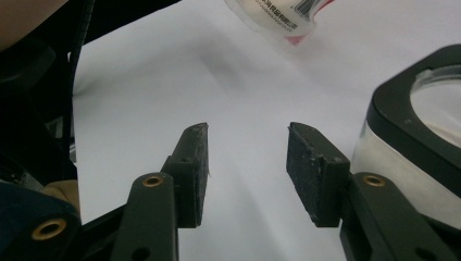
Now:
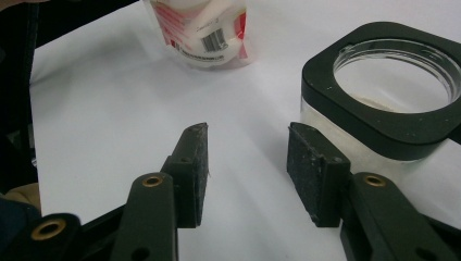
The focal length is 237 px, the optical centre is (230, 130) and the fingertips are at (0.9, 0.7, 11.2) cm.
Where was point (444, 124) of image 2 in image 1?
out of view
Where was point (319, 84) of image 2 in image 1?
[394, 115]
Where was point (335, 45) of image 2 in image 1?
[411, 69]
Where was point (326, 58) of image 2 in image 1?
[401, 84]
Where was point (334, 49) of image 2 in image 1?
[409, 74]
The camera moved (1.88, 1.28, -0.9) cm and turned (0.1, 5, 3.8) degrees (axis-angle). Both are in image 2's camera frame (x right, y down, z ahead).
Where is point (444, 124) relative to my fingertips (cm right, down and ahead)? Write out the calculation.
Same point in image 1: out of view, so can't triangulate
Depth by eye: about 9.7 cm
Right of the camera = (x - centre x) * depth / focal length = (444 - 230) * 9.7 / 237 = 8.8 cm
Down from the camera = (y - centre y) * depth / focal length = (124 - 130) * 9.7 / 237 = -0.2 cm
Offset = (right, down, depth) - fingertips = (8.8, -0.2, 9.7) - (0.9, 0.7, 11.2) = (7.9, -0.9, -1.5) cm
Would the fingertips close on that exact spot? no
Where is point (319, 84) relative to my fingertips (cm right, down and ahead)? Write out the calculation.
Same point in image 1: (394, 115)
Lens distortion: small
Corrected for the turn = (394, 115) rotated by (-0.1, -5, -3.8) degrees = (364, 107)
Shift in x = 364 - 319 = 45 px
Pixels from centre = 364 - 230 = 134 px
Depth = (focal length * move right - pixels from centre * move ahead) / shift = (237 * 1.88 - 134 * (-0.9)) / 45 = (445.56 - (-120.6)) / 45 = 566.16 / 45 = 12.6 cm
Right of the camera = (x - centre x) * depth / focal length = (319 - 230) * 12.6 / 237 = 4.7 cm
Down from the camera = (y - centre y) * depth / focal length = (84 - 130) * 12.6 / 237 = -2.4 cm
Offset = (right, down, depth) - fingertips = (4.7, -2.4, 12.6) - (0.9, 0.7, 11.2) = (3.8, -3.1, 1.4) cm
Would the fingertips close on that exact spot? no
